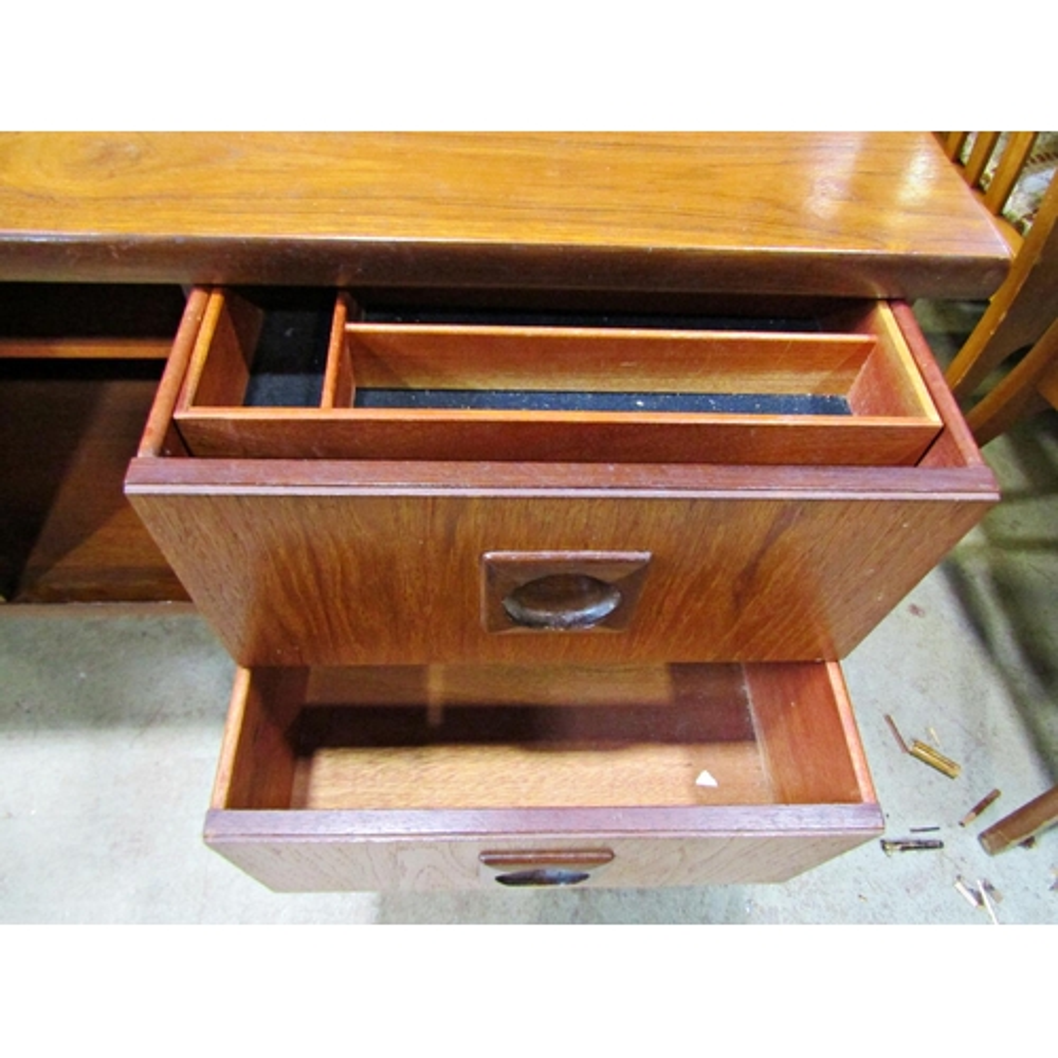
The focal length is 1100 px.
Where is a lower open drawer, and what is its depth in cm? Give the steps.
Location: (542, 773)
Edge pixels: (219, 779), (866, 773)
Span in the image = √((866 - 219)² + (779 - 773)²) = 647 px
Physical span ≈ 46.0 cm
Distance from the camera = focal length × physical span / span in the image = 1100 × 46.0 / 647 = 78.2 cm
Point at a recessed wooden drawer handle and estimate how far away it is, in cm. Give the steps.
Location: (546, 866)
Edge pixels: (487, 866), (612, 858)
Span in the image = √((612 - 487)² + (866 - 858)²) = 125 px
Physical span ≈ 7.4 cm
Distance from the camera = focal length × physical span / span in the image = 1100 × 7.4 / 125 = 65.1 cm
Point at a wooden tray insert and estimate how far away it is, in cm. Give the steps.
Location: (551, 388)
Edge pixels: (189, 381), (932, 407)
Span in the image = √((932 - 189)² + (407 - 381)²) = 743 px
Physical span ≈ 43.9 cm
Distance from the camera = focal length × physical span / span in the image = 1100 × 43.9 / 743 = 65.0 cm
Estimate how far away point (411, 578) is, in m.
0.596
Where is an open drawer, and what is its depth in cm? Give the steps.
Location: (546, 540)
Edge pixels: (153, 534), (953, 540)
Span in the image = √((953 - 153)² + (540 - 534)²) = 800 px
Physical span ≈ 42.0 cm
Distance from the camera = focal length × physical span / span in the image = 1100 × 42.0 / 800 = 57.8 cm
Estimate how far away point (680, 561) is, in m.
0.586
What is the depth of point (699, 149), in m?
0.662
